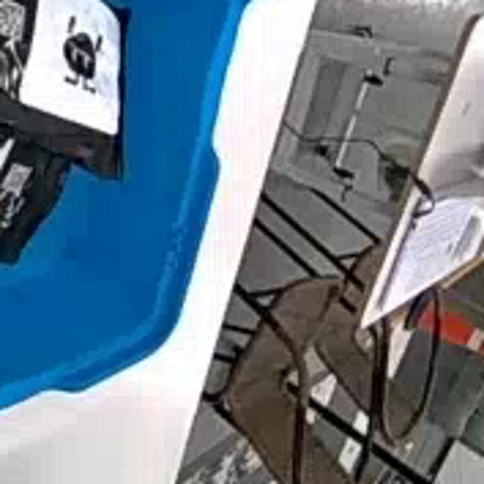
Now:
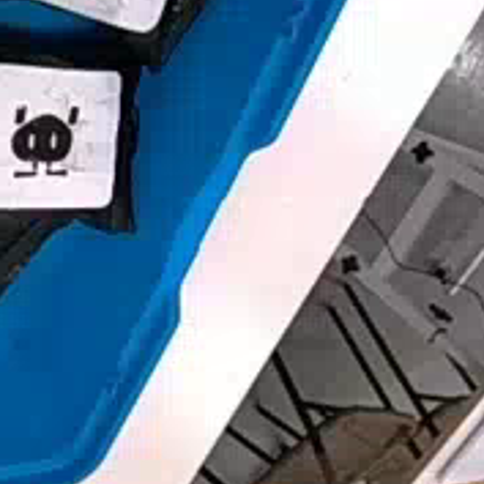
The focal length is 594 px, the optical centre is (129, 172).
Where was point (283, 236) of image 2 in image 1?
[246, 103]
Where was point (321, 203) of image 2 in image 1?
[268, 67]
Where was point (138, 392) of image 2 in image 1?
[199, 241]
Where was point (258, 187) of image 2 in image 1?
hidden
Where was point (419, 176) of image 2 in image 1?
hidden
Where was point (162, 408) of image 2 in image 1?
hidden
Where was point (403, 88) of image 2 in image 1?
out of view
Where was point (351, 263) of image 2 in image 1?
hidden
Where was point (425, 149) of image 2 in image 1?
hidden
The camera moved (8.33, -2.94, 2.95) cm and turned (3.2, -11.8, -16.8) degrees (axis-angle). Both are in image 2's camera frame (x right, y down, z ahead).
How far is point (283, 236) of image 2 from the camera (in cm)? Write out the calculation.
Match in image 1: (246, 103)
Lens distortion: small
Corrected for the turn = (246, 103) rotated by (-3.2, 11.8, 16.8) degrees = (389, 190)
Parallax in x = 389 - 283 = 106 px
Pixels from centre = 389 - 129 = 260 px
Depth = (focal length · move right - pixels from centre · move ahead) / parallax = (594 · 8.33 - 260 · 2.95) / 106 = (4948.02 - 767) / 106 = 4181.02 / 106 = 39.4 cm
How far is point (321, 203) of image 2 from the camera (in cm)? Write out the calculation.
Match in image 1: (268, 67)
Lens distortion: small
Corrected for the turn = (268, 67) rotated by (-3.2, 11.8, 16.8) degrees = (425, 160)
Parallax in x = 425 - 321 = 104 px
Pixels from centre = 425 - 129 = 296 px
Depth = (focal length · move right - pixels from centre · move ahead) / parallax = (594 · 8.33 - 296 · 2.95) / 104 = (4948.02 - 873.2) / 104 = 4074.82 / 104 = 39.2 cm
